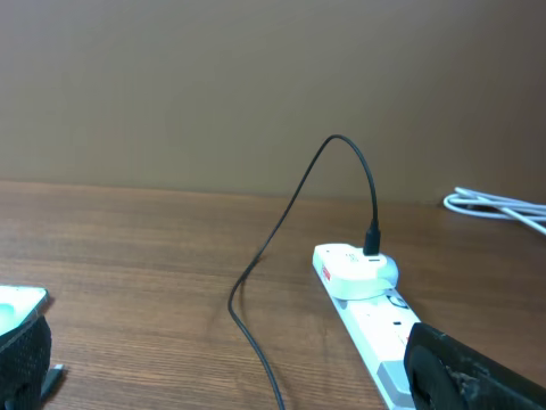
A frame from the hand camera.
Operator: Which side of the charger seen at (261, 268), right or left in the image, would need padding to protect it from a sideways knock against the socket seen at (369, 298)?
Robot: Right
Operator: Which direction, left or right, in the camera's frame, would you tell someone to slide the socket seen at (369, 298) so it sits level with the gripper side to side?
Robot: Left
